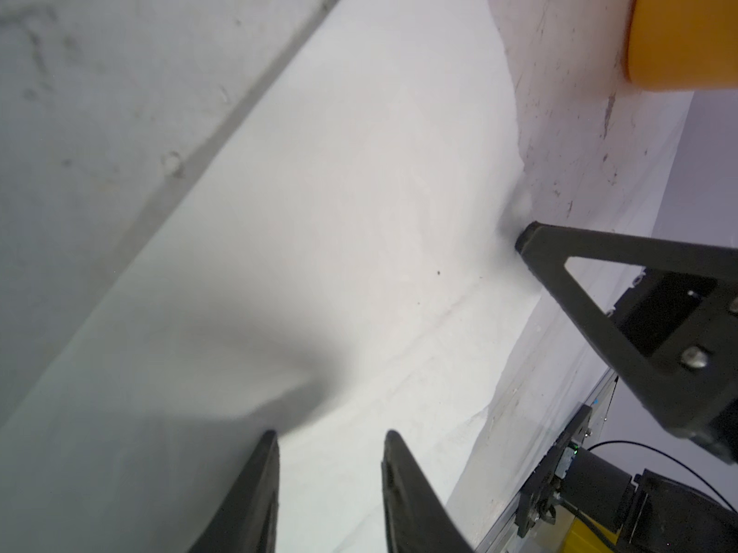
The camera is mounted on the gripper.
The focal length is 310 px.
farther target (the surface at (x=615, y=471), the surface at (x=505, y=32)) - the surface at (x=615, y=471)
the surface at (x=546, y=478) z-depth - 14.9 inches
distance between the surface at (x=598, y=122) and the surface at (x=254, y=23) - 9.5 inches
